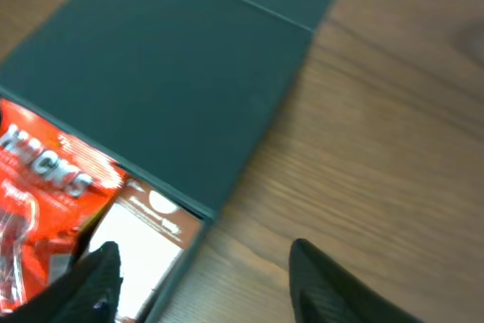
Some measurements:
Query: Does hugging the left side of the frame give less or more clearance from the lid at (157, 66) than hugging the right side?
Result: Less
Query: Rotate the picture 90 degrees anticlockwise: which edge, bottom or top, is the lid now closer to?
Result: Bottom
Query: Does the right side of the frame lie nearer to the snack bag at (53, 181) than the left side does?
Result: No
Query: To tow the snack bag at (53, 181) toward the nearer side edge of the picture, do you pull it right?
Result: No
